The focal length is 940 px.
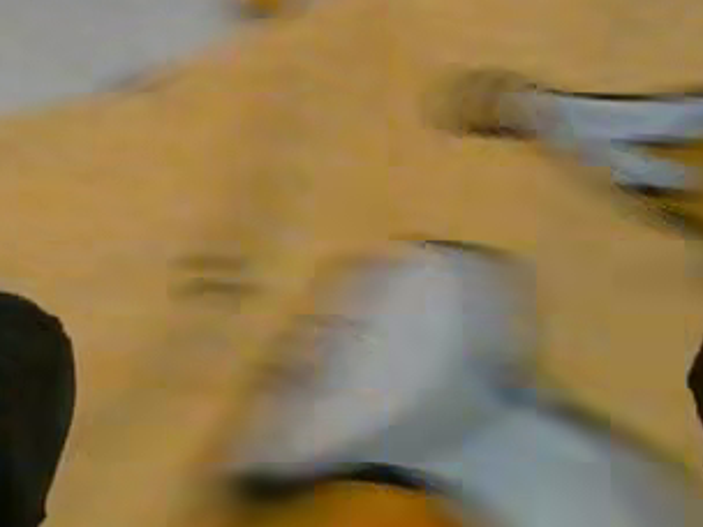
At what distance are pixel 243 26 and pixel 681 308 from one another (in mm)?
373

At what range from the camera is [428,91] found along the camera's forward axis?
0.413 meters

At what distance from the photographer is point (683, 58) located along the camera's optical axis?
0.412 meters

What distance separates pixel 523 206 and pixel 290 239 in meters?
0.090

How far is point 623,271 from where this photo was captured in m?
0.322

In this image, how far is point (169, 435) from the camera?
28.9 centimetres

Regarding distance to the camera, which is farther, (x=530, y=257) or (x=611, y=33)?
(x=611, y=33)

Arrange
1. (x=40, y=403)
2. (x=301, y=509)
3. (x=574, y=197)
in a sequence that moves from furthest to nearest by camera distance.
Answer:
(x=574, y=197) > (x=301, y=509) > (x=40, y=403)

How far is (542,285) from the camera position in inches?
12.28

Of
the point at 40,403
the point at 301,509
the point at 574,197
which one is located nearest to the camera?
the point at 40,403

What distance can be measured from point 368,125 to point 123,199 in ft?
0.358

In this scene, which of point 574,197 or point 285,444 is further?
point 574,197

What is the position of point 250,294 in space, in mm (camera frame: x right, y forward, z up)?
(-37, 342, -12)

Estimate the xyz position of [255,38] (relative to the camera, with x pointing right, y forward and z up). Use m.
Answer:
(-0.049, 0.473, 0.113)

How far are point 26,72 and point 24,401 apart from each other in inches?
19.17

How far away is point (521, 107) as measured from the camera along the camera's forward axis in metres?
0.391

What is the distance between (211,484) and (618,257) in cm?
15.8

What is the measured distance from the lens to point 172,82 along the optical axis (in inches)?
18.06

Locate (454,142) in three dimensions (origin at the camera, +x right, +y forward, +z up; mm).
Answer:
(41, 384, 49)

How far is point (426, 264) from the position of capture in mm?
320

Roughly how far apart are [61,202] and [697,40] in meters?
0.286

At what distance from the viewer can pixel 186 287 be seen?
34.3 centimetres

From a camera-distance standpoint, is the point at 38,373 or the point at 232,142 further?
the point at 232,142
